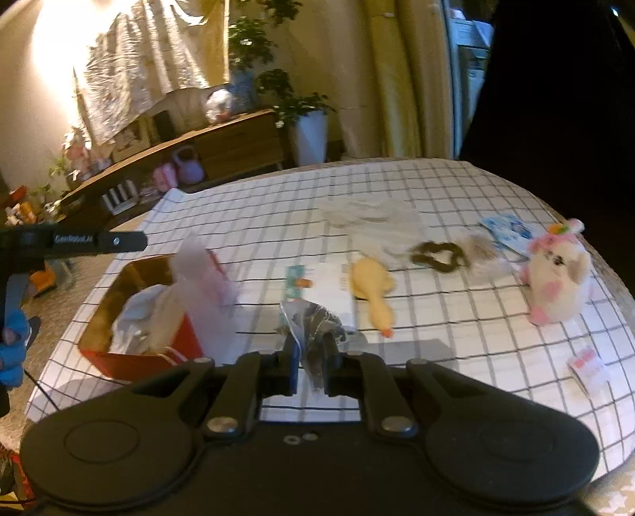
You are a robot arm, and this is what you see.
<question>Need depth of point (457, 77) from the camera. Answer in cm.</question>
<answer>122.9 cm from the camera.</answer>
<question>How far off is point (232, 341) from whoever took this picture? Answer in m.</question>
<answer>0.342 m from the camera.</answer>
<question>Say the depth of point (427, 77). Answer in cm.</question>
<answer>Roughly 125.2 cm from the viewpoint.</answer>
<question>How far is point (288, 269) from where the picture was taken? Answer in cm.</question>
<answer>Approximately 38.8 cm.</answer>
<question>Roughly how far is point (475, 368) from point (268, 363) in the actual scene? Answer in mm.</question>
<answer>Somewhere around 246 mm.</answer>
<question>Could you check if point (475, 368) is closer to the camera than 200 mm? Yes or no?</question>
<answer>no</answer>
